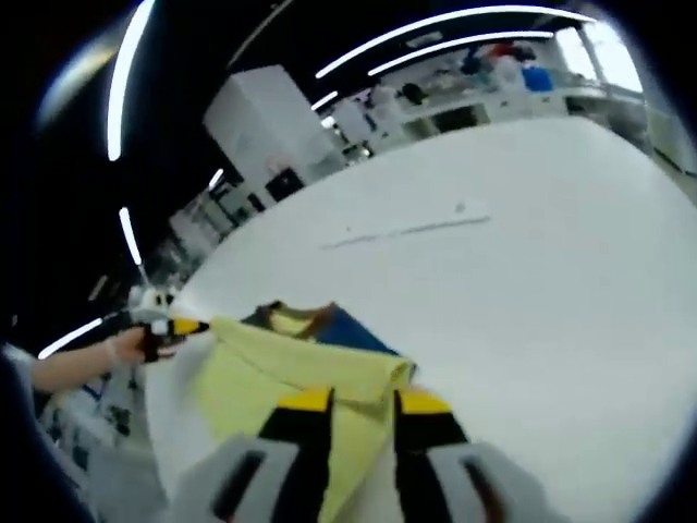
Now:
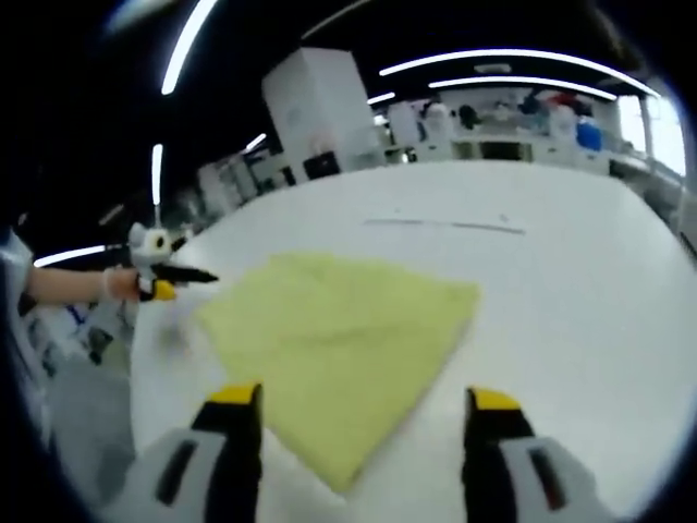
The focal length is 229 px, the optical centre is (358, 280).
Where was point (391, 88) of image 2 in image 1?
[331, 88]
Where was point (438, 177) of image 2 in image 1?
[390, 171]
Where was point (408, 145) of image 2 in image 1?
[362, 139]
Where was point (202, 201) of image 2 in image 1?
[181, 248]
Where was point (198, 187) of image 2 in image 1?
[174, 236]
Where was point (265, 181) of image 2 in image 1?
[236, 212]
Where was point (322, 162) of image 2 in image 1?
[284, 181]
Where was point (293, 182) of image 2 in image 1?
[262, 208]
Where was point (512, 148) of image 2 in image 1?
[466, 112]
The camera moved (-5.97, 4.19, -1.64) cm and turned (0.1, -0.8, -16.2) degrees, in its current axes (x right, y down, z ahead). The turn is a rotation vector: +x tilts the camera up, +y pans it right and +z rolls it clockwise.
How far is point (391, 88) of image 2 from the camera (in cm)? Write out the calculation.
Same point in image 1: (331, 88)
Lens distortion: too large to triangulate
Depth by eye: about 398.0 cm
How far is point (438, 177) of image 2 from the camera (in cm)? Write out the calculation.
Same point in image 1: (390, 171)
Lens distortion: too large to triangulate
Depth by eye: about 61.0 cm
